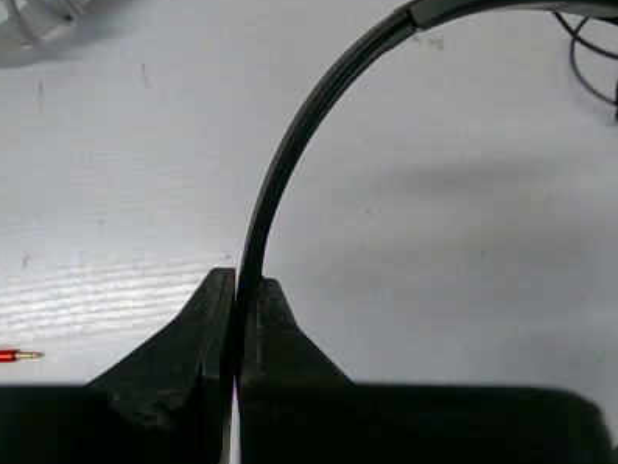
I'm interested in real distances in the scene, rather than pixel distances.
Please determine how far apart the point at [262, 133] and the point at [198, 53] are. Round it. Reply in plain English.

Around 6 centimetres, point to point.

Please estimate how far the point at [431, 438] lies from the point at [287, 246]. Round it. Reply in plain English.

Around 33 centimetres.

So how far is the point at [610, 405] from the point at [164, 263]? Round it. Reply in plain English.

27 centimetres

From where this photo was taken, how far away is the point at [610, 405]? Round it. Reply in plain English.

The camera is 37 centimetres from the point at [610, 405].

